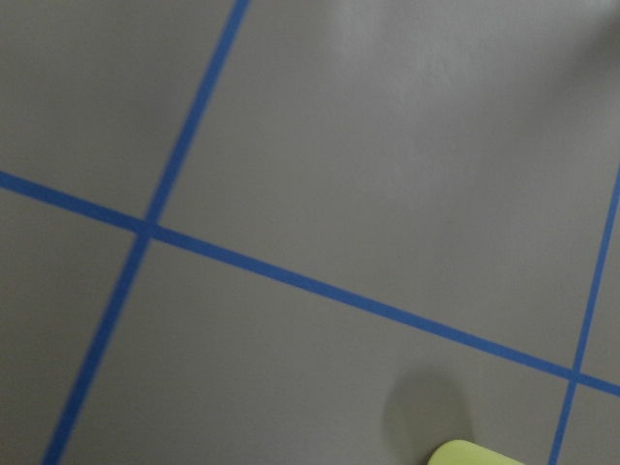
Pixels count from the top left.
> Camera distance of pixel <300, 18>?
33.9 centimeters
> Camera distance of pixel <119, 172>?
29.7 centimeters
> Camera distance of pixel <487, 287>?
38.3 centimeters
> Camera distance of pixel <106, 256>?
29.3 centimeters
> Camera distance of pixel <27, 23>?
28.3 centimeters
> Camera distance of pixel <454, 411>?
36.8 centimeters
